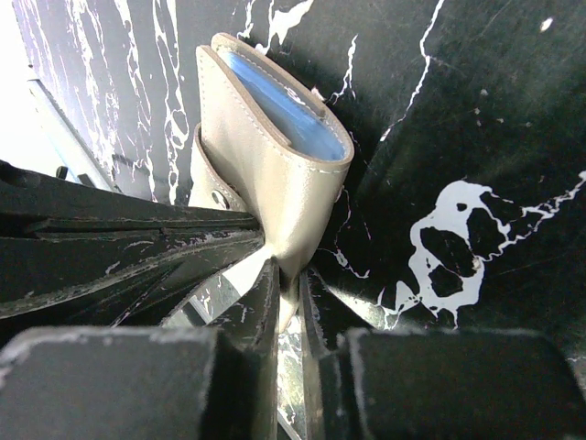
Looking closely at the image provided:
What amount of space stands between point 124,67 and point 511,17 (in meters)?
0.227

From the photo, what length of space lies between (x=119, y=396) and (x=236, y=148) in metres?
0.102

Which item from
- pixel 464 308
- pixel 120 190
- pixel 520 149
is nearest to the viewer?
pixel 520 149

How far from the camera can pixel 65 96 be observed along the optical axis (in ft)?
1.216

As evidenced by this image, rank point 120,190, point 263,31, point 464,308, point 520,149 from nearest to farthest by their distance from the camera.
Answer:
point 520,149
point 464,308
point 263,31
point 120,190

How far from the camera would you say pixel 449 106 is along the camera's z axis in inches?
3.38

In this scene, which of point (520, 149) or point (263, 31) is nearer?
point (520, 149)

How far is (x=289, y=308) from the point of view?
14.7cm

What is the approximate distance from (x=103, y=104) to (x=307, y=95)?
24.4 cm

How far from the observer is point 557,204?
7.6cm

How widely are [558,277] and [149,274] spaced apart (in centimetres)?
11.1

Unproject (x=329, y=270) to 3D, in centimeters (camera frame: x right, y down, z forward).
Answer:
(1.3, 1.9, 14.2)

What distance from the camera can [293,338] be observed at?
0.185m

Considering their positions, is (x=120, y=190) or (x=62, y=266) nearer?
(x=62, y=266)

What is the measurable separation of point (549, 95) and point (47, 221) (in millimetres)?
119

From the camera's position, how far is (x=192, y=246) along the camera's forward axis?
114 millimetres

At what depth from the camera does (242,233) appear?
0.131 meters

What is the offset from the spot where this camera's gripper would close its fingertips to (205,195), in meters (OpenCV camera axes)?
(-0.038, -0.032, 0.007)

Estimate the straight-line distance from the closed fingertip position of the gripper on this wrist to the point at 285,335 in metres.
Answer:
0.056

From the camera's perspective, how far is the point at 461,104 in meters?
0.084

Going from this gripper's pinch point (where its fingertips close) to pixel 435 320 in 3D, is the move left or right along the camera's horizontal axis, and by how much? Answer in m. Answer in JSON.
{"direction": "right", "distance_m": 0.045}

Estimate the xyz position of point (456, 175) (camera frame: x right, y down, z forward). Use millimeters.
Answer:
(40, -12, 90)

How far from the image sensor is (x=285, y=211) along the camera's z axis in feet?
0.367

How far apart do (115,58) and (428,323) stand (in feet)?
0.798

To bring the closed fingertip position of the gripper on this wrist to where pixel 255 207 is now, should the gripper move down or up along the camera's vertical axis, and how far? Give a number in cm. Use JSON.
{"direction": "up", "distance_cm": 2.5}

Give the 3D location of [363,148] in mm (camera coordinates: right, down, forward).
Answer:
(20, -23, 109)
